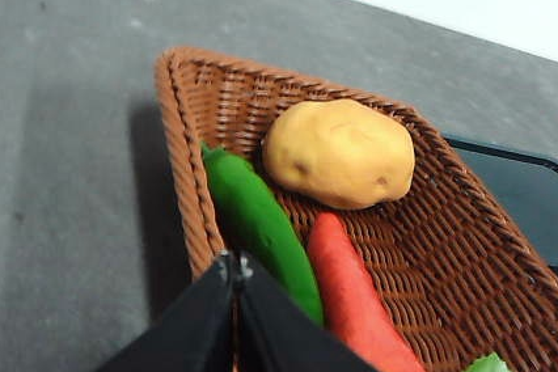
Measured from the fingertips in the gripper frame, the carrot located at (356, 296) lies 5.3 centimetres to the right, 8.2 centimetres down and 12.1 centimetres forward.
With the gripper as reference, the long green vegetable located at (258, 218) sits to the right.
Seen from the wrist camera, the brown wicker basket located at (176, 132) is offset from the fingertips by 2.9 centimetres to the left.
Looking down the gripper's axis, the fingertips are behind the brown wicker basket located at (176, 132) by 16.0 centimetres.
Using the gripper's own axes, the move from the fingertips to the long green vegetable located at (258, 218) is 1.0 centimetres to the right, 5.9 centimetres down and 15.3 centimetres forward.
